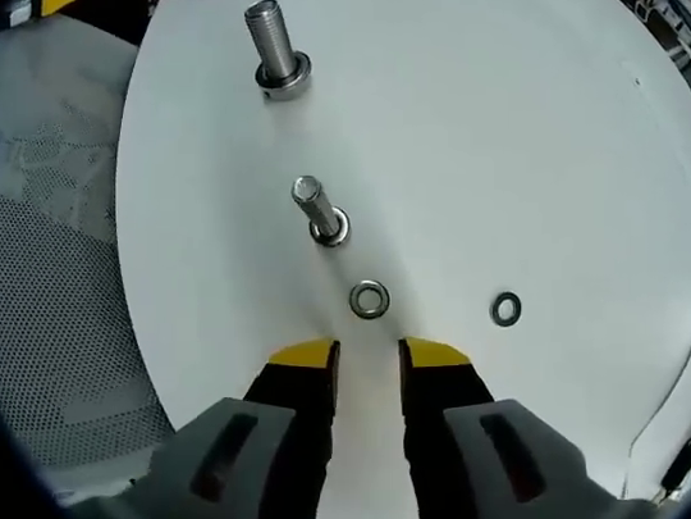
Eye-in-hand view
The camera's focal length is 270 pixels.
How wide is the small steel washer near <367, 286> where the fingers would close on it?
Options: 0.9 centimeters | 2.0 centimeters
2.0 centimeters
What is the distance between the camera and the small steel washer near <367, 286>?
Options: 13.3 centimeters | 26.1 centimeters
13.3 centimeters
